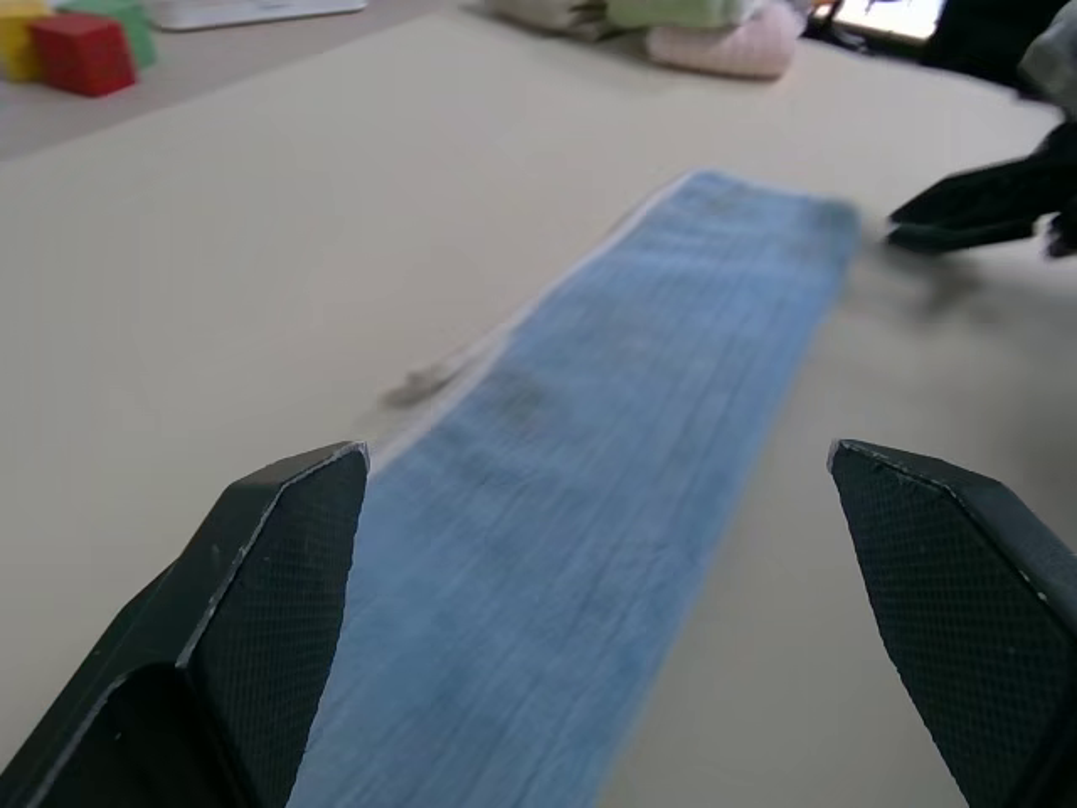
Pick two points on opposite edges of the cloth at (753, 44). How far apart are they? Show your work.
Actual span ~ 11.9 cm
Opposite edges: (667, 63), (800, 34)
Span in pixels = sqrt((800 - 667)**2 + (63 - 34)**2) = 136 px
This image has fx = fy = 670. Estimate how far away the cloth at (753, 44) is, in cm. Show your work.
Depth = focal length * actual span / span in pixels = 670 * 11.9 / 136 = 58.6 cm
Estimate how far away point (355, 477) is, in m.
0.096
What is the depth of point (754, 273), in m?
0.323
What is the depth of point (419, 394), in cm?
24.2
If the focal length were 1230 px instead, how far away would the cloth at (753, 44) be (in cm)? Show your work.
Depth = focal length * actual span / span in pixels = 1230 * 11.9 / 136 = 107.6 cm
